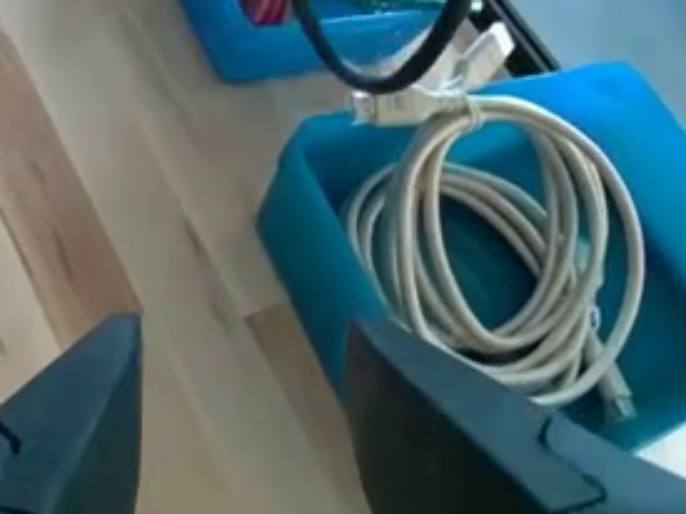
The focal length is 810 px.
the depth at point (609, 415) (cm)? about 44.5cm
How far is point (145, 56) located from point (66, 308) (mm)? about 160mm
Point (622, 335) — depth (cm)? about 42.6cm
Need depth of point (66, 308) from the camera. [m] about 0.340m
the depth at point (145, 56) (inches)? about 16.9in
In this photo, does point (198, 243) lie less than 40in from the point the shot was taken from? yes
